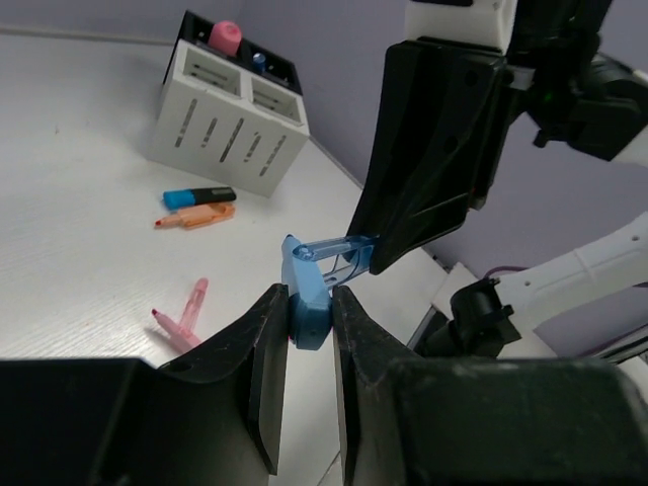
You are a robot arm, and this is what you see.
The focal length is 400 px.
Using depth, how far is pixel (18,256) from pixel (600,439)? 45.4 cm
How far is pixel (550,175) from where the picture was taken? 67.8 cm
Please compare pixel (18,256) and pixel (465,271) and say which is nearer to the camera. Pixel (18,256)
